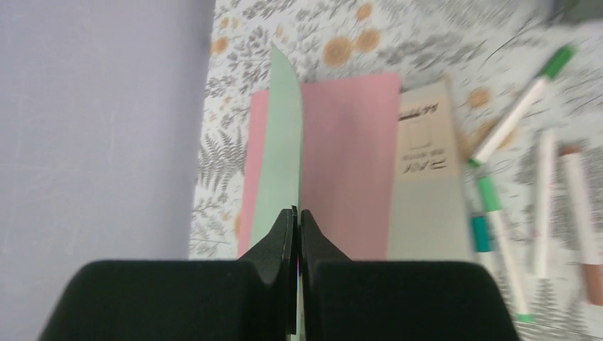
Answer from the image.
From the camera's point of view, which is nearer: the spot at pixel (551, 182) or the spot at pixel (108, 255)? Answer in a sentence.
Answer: For the spot at pixel (551, 182) versus the spot at pixel (108, 255), closer to the camera is the spot at pixel (551, 182).
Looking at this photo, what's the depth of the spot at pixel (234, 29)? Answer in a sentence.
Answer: Measured from the camera, the spot at pixel (234, 29) is 0.491 meters away.
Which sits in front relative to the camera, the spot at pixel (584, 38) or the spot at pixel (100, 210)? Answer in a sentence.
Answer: From the camera's viewpoint, the closer of the spot at pixel (584, 38) and the spot at pixel (100, 210) is the spot at pixel (584, 38).
